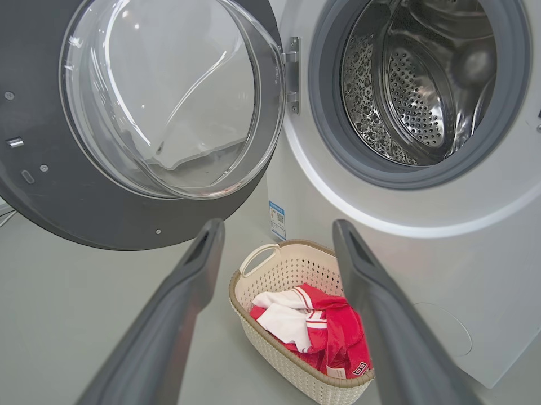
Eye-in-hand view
Which is farther out, point (345,47) or point (24,83)?
Point (345,47).

Which one is closer to the lens, point (532,93) or point (83,370), in this image?
Point (532,93).

camera to point (456,344) distance pls
Round it.
47 cm.

i need the depth for point (31,269)
Round it.
81 cm.

